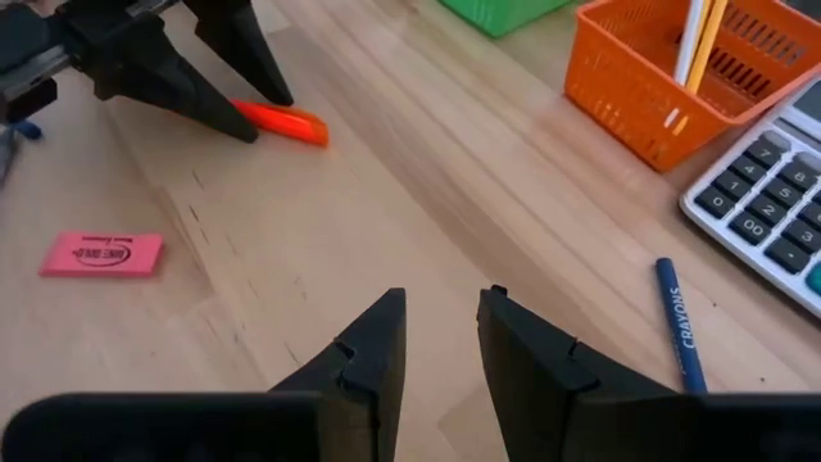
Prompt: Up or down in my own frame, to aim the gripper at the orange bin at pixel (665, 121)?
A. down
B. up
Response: B

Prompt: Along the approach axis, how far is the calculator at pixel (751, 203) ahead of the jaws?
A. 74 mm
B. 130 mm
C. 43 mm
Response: B

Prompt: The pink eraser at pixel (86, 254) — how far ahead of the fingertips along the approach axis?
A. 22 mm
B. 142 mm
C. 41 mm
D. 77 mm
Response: D

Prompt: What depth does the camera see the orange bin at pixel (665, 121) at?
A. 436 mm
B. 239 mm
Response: B

